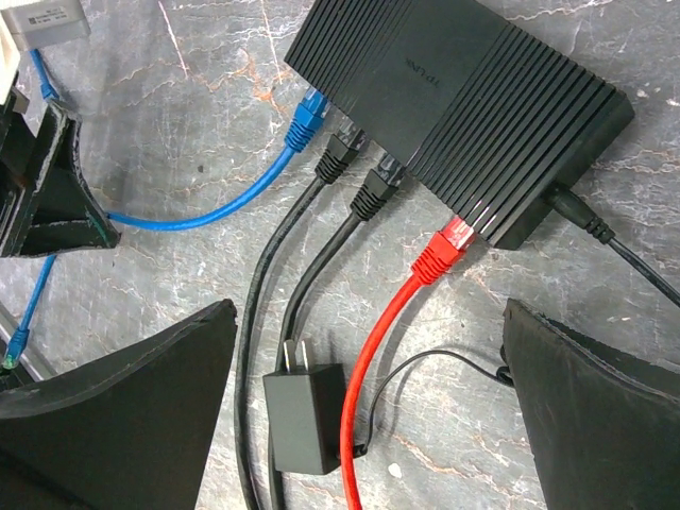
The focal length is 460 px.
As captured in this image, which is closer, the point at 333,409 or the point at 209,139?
the point at 333,409

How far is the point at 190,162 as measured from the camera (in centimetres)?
31.4

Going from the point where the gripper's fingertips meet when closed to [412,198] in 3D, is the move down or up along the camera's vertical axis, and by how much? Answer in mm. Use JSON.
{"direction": "up", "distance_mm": 44}

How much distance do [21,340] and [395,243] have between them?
1.430 feet

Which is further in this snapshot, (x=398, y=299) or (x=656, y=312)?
(x=398, y=299)

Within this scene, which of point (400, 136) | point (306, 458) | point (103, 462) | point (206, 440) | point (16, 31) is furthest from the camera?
point (16, 31)

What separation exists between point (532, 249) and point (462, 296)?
1.45 inches

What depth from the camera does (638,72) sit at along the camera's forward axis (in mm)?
157

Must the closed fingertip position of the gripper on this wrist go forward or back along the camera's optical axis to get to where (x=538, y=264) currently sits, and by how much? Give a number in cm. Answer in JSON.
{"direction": "forward", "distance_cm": 3.0}

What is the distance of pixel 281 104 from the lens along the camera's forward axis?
0.263 metres

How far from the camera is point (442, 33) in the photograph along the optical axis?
0.173m

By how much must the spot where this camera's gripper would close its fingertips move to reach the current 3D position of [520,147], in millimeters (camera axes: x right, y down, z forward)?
(53, -55, 6)

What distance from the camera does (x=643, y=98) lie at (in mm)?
156

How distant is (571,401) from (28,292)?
52.3 cm

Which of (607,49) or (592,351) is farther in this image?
(607,49)

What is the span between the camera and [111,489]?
8.3 cm

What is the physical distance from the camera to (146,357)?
0.098 m

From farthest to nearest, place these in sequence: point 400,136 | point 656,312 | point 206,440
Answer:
point 400,136 > point 656,312 > point 206,440

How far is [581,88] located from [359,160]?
0.367 ft

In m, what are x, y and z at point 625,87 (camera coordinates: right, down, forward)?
(0.104, -0.061, 0.160)

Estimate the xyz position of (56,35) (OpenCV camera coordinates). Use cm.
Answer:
(-16.2, -12.6, 27.4)

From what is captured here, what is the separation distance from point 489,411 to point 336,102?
15.1 cm

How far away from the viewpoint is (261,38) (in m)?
0.272

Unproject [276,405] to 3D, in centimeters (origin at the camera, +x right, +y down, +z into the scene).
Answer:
(-3.1, 7.5, 23.2)

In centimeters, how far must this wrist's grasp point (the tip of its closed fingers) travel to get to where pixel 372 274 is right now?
7.9

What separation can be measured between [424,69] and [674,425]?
15.2 cm

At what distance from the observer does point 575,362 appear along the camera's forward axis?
9.3cm
